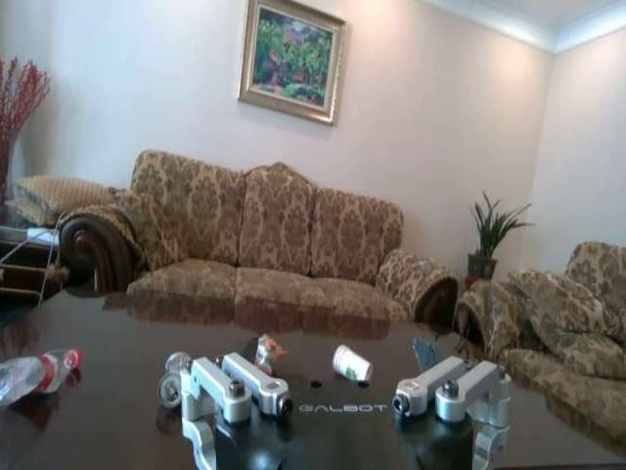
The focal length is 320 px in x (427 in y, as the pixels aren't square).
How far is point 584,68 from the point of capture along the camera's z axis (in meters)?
2.92

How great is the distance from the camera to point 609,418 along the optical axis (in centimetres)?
126.9

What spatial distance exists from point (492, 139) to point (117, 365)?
11.150 ft

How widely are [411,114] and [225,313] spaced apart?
2.33 metres

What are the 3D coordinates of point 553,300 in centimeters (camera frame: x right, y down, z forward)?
(128.3, 24.7, 171.2)

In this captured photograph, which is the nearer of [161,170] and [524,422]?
[524,422]

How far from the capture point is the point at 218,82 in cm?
251.3

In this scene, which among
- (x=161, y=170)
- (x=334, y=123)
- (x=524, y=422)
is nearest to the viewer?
(x=524, y=422)

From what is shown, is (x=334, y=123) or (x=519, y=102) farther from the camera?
(x=519, y=102)

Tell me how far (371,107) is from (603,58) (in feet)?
6.73

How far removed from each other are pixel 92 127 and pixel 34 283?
1.09 meters

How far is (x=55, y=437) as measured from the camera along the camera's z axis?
578mm

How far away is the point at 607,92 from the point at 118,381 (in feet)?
12.32

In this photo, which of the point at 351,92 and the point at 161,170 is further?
the point at 351,92

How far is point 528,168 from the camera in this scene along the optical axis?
3281 mm

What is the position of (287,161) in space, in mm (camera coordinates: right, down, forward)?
(-252, -500, 2702)

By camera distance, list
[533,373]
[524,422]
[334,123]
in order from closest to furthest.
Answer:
[524,422] < [533,373] < [334,123]

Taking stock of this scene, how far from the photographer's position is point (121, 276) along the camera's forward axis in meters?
1.64

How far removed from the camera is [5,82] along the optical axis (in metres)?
2.06

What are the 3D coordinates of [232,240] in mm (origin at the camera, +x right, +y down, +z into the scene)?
(-613, 4, 2306)

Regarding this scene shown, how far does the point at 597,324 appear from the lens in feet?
5.41

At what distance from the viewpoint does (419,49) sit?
2877mm

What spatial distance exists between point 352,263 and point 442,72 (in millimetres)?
1646
